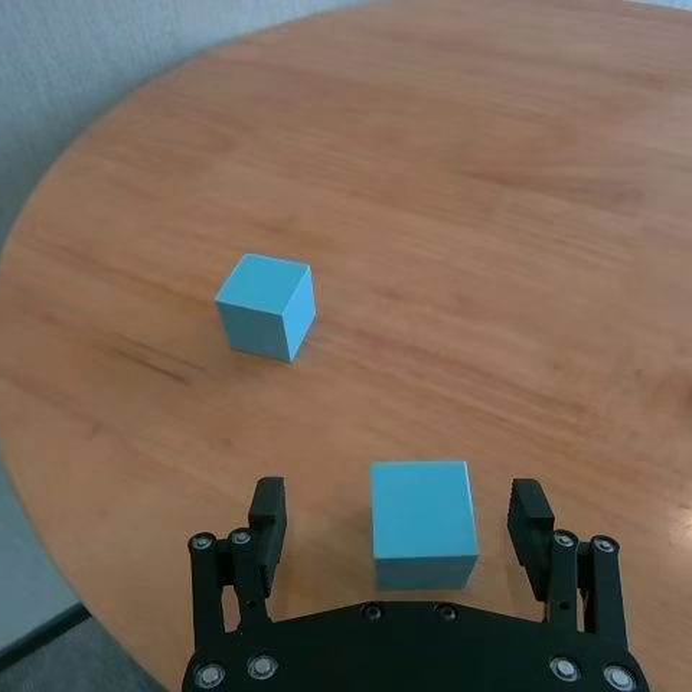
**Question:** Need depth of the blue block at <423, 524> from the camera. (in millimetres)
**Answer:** 161 millimetres.

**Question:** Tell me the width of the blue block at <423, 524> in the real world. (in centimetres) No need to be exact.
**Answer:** 3 centimetres.

